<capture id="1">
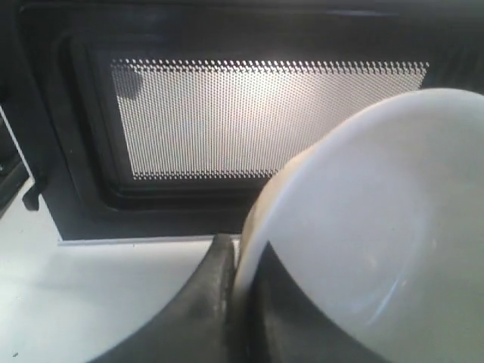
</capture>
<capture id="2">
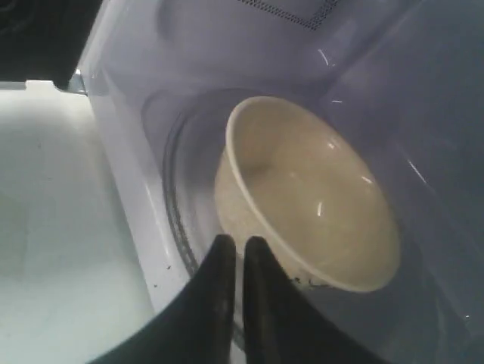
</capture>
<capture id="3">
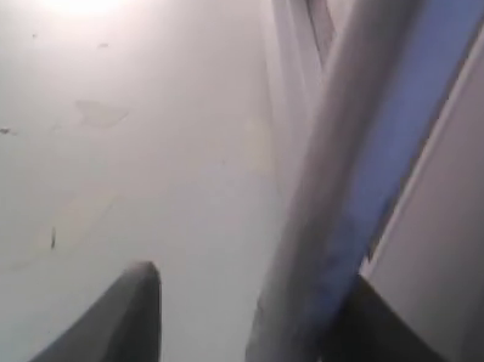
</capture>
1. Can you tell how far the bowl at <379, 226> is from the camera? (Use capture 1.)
6.3 in
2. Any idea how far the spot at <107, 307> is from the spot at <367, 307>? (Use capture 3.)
1.7 in
